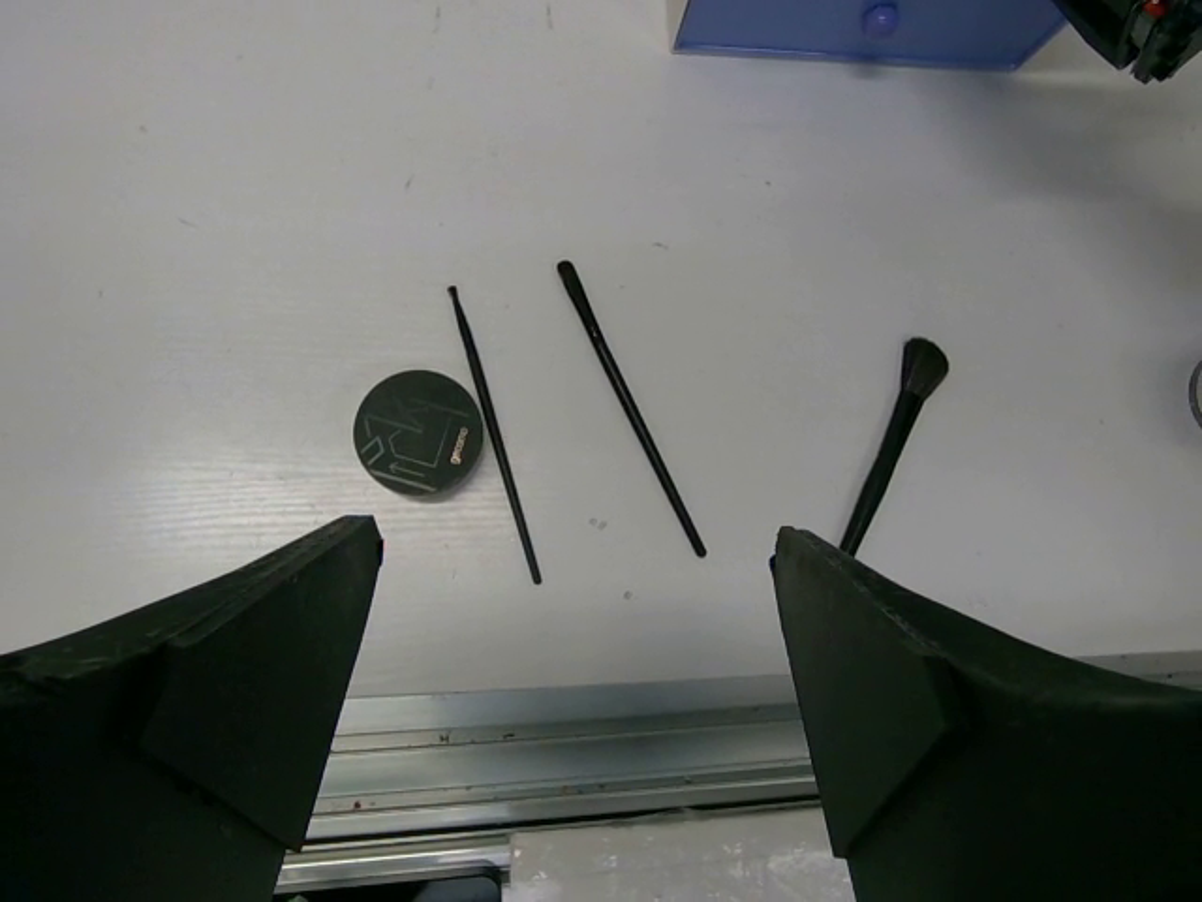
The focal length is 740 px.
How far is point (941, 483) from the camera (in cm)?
41.8
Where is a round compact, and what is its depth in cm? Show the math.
Position in the image: (419, 427)
Opposite edges: (374, 388), (464, 478)
Span in the image = √((464 - 374)² + (478 - 388)²) = 127 px
Physical span ≈ 6.2 cm
Distance = focal length × physical span / span in the image = 740 × 6.2 / 127 = 36.1 cm
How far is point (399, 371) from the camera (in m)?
0.386
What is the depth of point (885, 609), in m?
0.096
